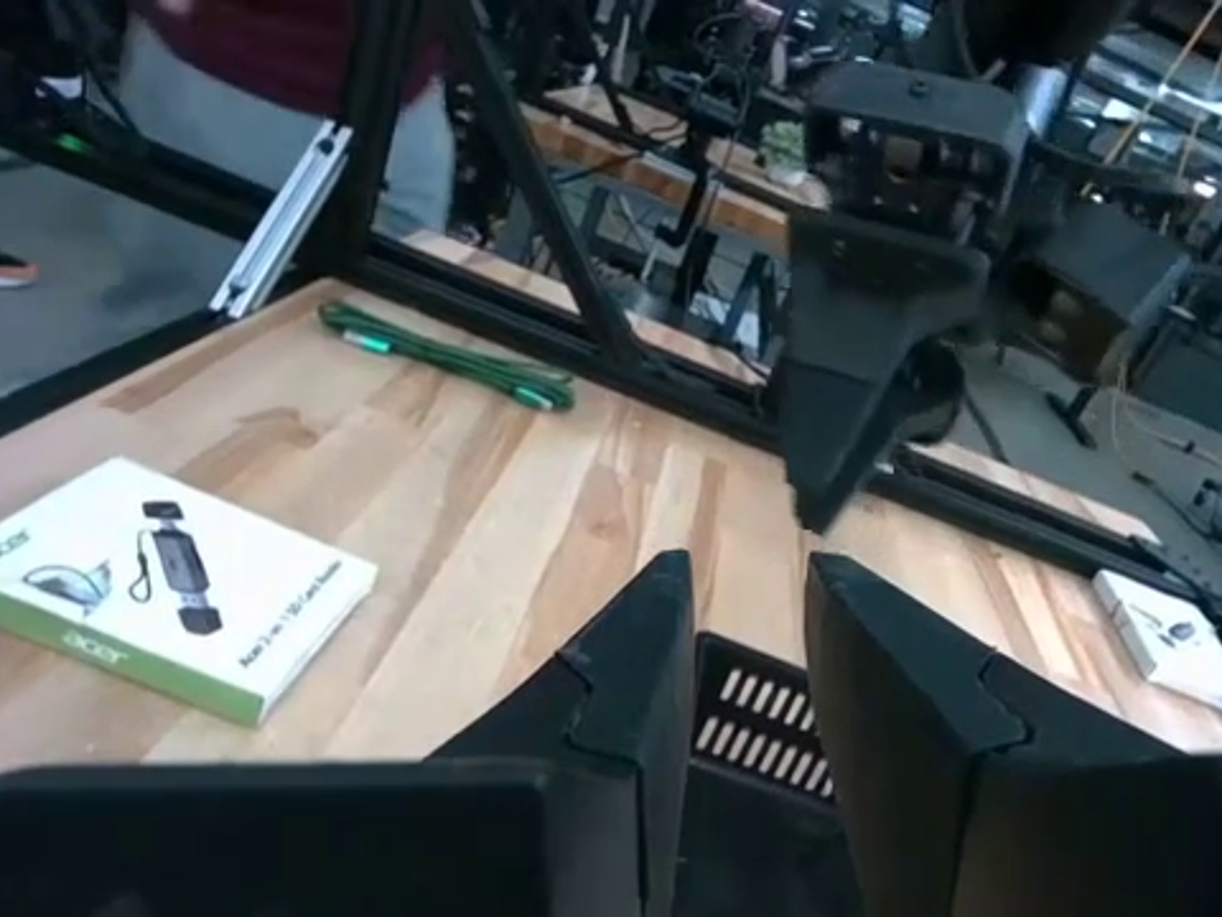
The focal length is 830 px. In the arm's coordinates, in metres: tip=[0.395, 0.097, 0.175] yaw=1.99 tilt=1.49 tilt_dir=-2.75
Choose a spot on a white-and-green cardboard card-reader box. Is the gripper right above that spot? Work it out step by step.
White-and-green cardboard card-reader box: at (138, 574)
Where the gripper would land: below the picture
Error right in the picture ≈ -0.161 m
Error up in the picture ≈ 0.153 m
Picture right, in the arm's axes = (cos(yaw), sin(yaw)) = (cos(1.99), sin(1.99)) = (-0.407, 0.913)
Picture up, in the arm's axes = (-sin(yaw), cos(yaw)) = (-0.913, -0.407)
Move = error right * picture right + error up * picture up = -0.161 * (-0.407, 0.913) + 0.153 * (-0.913, -0.407) = (-0.074, -0.209) m
Goal = tip + move = (0.395, 0.097) + (-0.074, -0.209) = (0.321, -0.112) m
Length of the move = sqrt((-0.074)^2 + (-0.209)^2) = 0.222 m
Lined up (within 0.02 m)? 0.222 >= 0.02, so no
